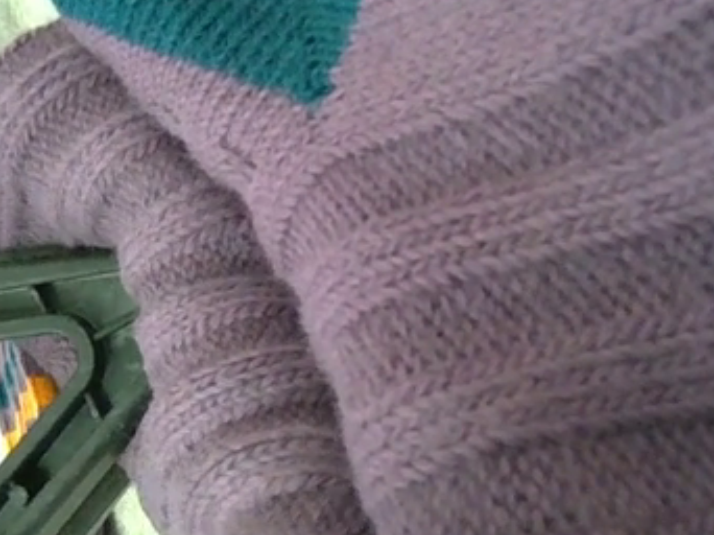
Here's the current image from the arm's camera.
In terms of distance to the camera, between the spot at pixel column 529, row 9 and the spot at pixel column 38, row 533 the larger belongs to the spot at pixel column 38, row 533.
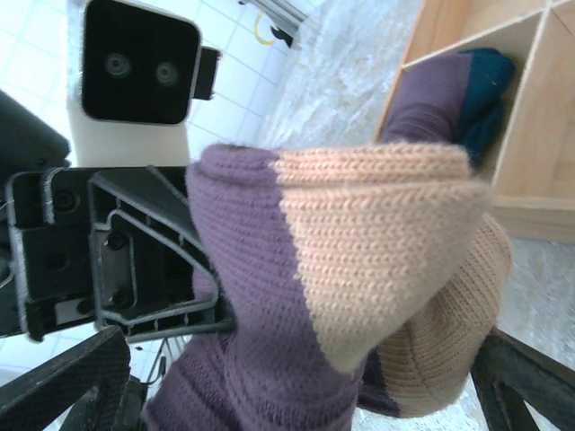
In terms of distance to the camera, between the spot at pixel column 553, row 405 and the spot at pixel column 174, row 264 the larger belongs to the spot at pixel column 174, row 264.
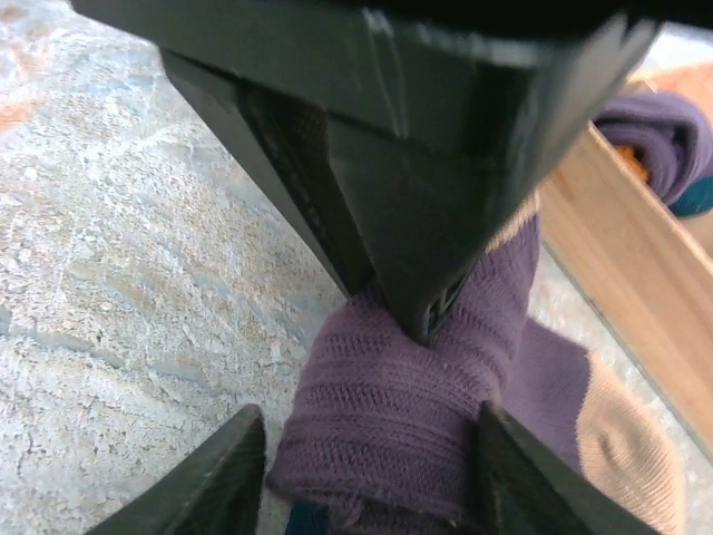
In terms of distance to the camera, between the spot at pixel column 393, row 513 and the spot at pixel column 107, row 140 the larger belongs to the spot at pixel column 107, row 140.
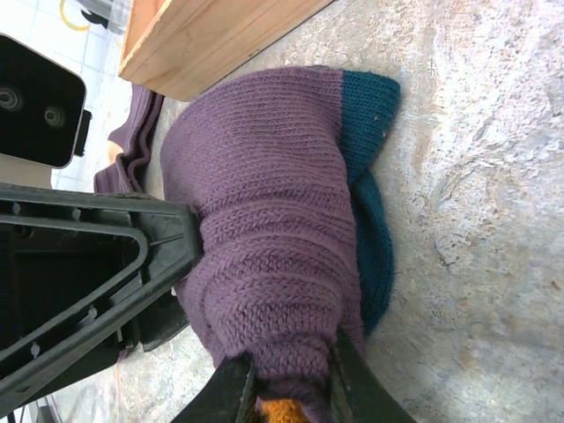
In terms of distance to the camera, between the spot at pixel column 501, row 386 and the spot at pixel column 40, row 143 the larger belongs to the spot at pixel column 40, row 143.
